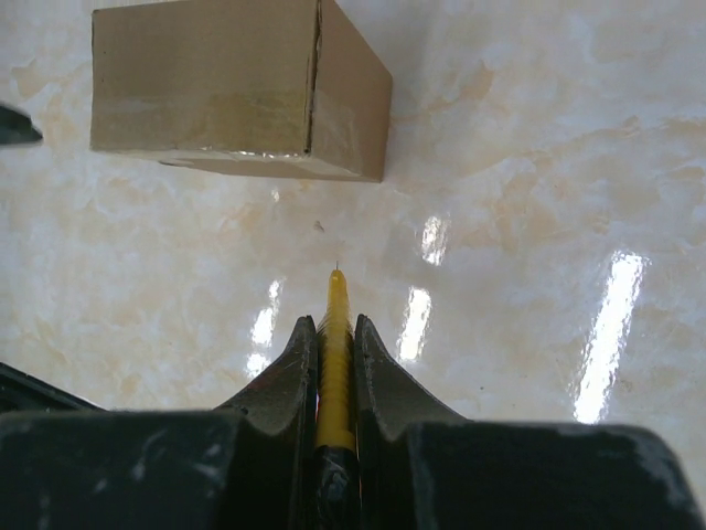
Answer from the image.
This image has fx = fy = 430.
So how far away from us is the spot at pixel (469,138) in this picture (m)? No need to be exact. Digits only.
0.24

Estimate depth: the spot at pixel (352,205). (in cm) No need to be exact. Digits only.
26

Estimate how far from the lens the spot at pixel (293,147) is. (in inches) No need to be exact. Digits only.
6

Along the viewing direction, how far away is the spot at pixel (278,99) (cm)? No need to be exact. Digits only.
16

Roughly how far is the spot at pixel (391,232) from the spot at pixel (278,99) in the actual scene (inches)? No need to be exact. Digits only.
5

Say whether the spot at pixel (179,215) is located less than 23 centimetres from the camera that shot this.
no

